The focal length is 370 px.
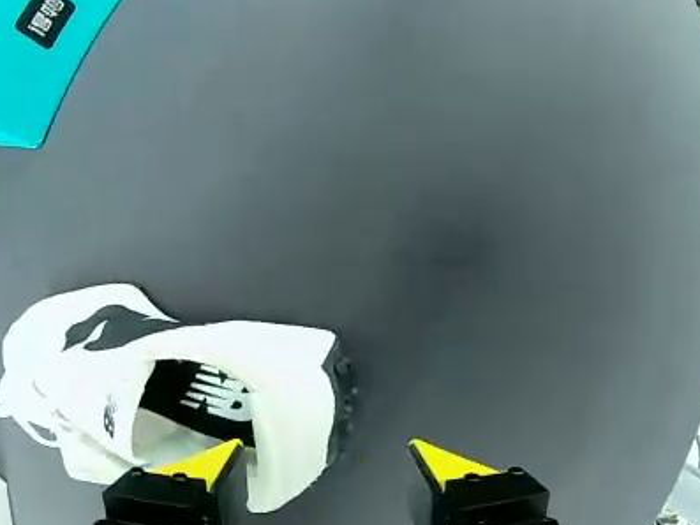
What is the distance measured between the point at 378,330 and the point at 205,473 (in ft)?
0.532

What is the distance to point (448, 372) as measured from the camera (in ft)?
0.744

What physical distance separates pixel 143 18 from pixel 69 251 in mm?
247

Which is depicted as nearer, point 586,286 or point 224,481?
point 224,481

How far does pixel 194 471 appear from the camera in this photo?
3.21 inches

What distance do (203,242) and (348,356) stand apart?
0.419 feet

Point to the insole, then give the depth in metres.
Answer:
[194,393], 0.198 metres

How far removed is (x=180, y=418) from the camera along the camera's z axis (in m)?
0.197

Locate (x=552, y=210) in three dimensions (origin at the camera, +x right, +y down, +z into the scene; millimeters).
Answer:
(141, -39, 231)

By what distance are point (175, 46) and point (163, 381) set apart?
0.284 meters

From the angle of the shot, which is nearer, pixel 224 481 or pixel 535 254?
pixel 224 481

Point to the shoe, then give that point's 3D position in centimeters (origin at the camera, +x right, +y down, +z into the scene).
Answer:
(87, 383), at (-14.0, 6.1, 15.5)

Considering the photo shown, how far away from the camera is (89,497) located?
0.237 metres

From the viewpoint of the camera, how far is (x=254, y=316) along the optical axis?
24.0 centimetres

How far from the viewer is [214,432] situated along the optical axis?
0.192m

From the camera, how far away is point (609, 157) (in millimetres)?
230

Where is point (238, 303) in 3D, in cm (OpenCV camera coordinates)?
(-7.5, 2.7, 24.2)

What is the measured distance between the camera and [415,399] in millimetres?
227

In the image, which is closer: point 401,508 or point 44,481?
point 401,508
